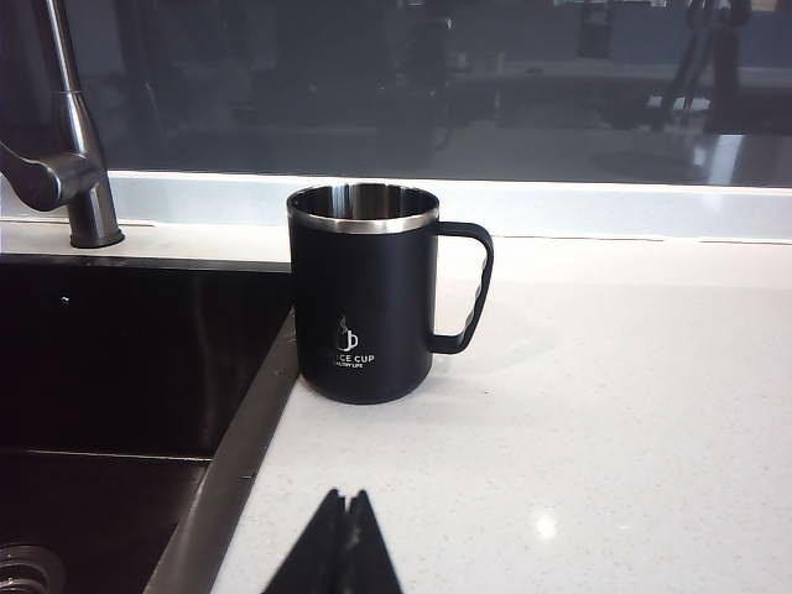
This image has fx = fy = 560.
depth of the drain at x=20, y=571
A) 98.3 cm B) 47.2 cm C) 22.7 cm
C) 22.7 cm
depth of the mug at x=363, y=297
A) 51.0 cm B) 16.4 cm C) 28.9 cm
C) 28.9 cm
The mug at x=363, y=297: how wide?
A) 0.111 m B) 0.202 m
A) 0.111 m
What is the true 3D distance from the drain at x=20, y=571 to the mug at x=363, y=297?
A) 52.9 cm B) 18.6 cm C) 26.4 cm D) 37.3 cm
B) 18.6 cm
